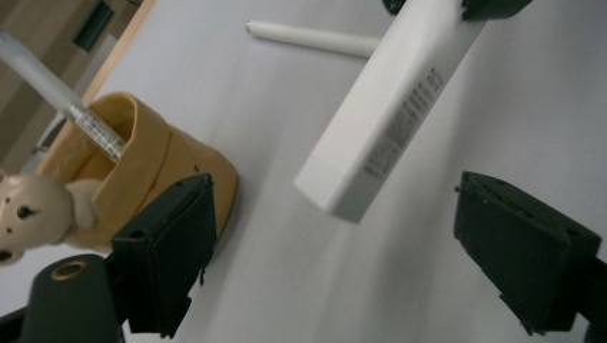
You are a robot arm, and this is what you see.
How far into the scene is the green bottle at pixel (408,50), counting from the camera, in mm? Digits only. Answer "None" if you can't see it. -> None
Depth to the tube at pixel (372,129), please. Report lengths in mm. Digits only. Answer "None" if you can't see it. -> 88
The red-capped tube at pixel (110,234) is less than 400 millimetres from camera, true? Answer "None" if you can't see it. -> None
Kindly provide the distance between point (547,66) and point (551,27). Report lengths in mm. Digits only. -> 23
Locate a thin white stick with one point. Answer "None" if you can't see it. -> (315,37)
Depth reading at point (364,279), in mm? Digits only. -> 143
